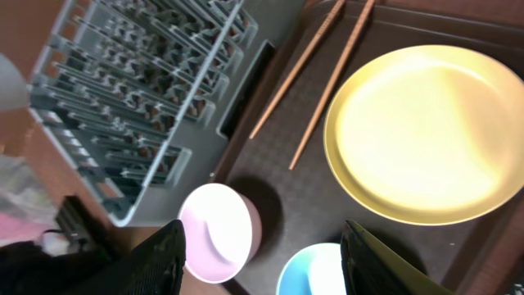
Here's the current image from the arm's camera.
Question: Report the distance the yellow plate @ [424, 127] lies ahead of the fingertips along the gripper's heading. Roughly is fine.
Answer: Still 19 cm.

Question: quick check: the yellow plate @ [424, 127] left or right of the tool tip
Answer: Right for the yellow plate @ [424, 127].

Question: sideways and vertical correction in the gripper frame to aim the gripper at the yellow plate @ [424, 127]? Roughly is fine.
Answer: Shift 17 cm right and 3 cm down.

